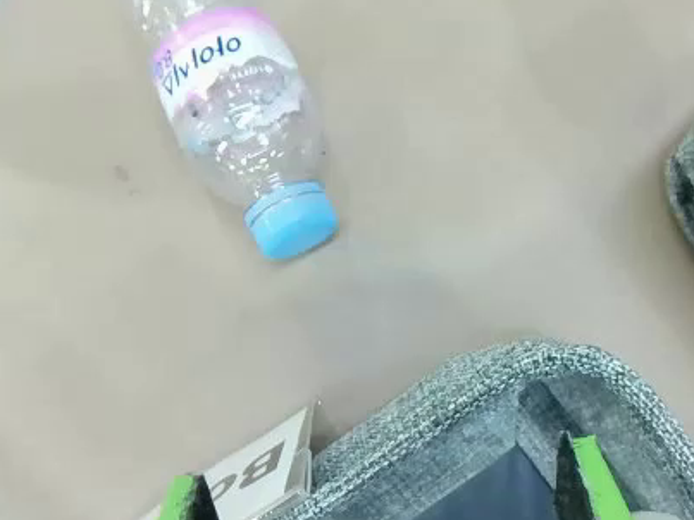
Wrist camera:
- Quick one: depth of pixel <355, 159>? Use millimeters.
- Roughly 262 mm.
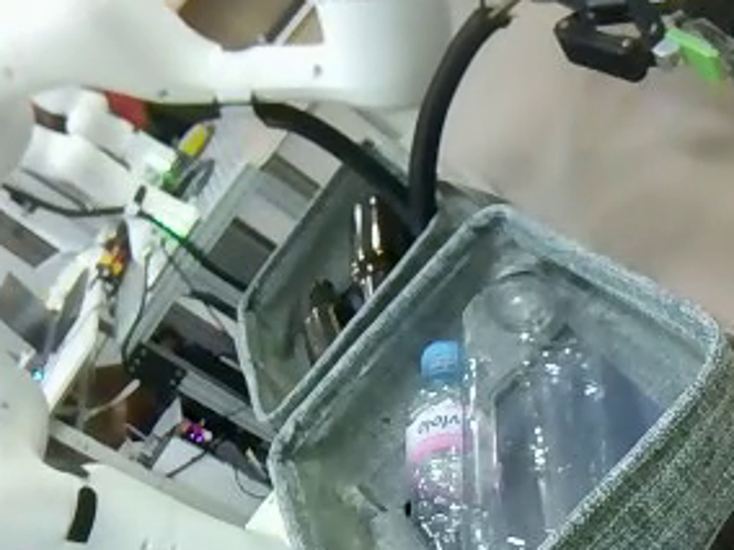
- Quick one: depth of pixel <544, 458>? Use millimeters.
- Roughly 530 mm.
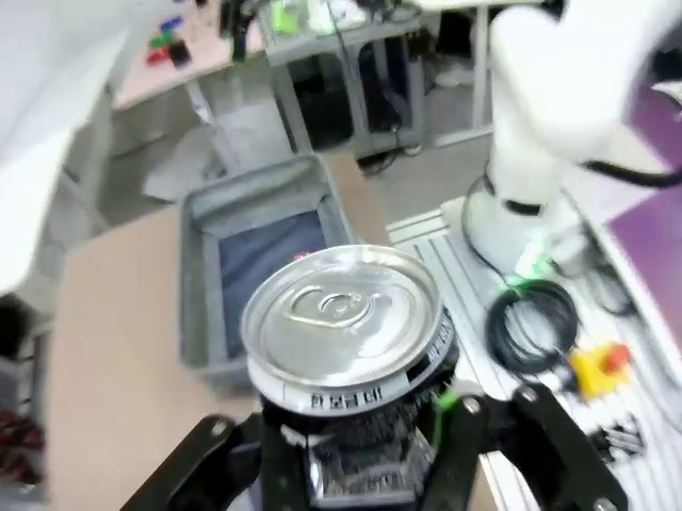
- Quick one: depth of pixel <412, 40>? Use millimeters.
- Roughly 1350 mm.
